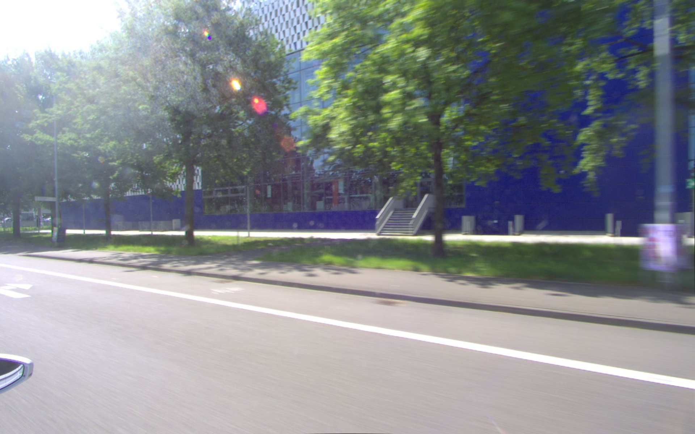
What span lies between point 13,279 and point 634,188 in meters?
28.8

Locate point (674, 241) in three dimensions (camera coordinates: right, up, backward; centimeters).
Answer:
(613, -32, -666)

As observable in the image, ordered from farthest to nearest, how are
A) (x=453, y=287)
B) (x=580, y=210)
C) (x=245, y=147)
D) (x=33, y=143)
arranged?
(x=33, y=143), (x=580, y=210), (x=245, y=147), (x=453, y=287)

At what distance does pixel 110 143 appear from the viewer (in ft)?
77.5

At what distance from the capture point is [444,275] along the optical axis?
29.8 ft

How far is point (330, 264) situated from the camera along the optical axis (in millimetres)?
11461

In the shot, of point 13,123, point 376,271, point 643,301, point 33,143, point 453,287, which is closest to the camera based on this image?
point 643,301

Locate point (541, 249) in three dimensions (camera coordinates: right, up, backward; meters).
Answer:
(8.13, -1.02, -14.91)

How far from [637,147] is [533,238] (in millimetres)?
8437

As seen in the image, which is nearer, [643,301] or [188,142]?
[643,301]

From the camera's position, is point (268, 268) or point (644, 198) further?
point (644, 198)

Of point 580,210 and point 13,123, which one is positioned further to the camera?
point 13,123

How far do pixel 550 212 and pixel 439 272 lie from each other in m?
18.0

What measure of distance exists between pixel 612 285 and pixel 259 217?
1345 inches

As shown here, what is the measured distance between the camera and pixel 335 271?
402 inches

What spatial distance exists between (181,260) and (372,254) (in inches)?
281

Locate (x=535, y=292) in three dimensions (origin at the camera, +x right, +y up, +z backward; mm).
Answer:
(3745, -1331, -7103)

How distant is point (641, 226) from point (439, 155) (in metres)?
16.2

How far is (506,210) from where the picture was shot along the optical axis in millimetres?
24981

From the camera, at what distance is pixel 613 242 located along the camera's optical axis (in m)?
17.0

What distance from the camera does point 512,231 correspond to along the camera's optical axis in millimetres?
24829

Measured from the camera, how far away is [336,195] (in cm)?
4711

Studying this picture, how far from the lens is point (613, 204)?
71.3ft
